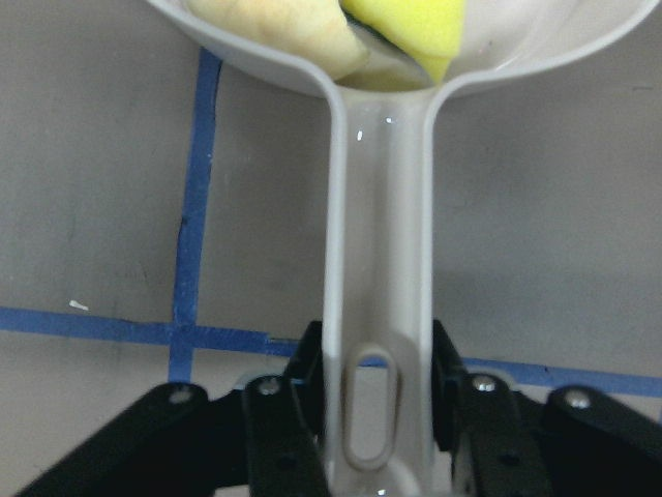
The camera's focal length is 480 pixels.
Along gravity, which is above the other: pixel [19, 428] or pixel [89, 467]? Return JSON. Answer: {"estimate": "pixel [89, 467]"}
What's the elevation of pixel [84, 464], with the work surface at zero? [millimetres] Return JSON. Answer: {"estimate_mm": 132}
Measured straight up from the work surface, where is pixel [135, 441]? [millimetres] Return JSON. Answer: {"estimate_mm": 126}
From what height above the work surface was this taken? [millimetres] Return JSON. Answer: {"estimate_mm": 215}
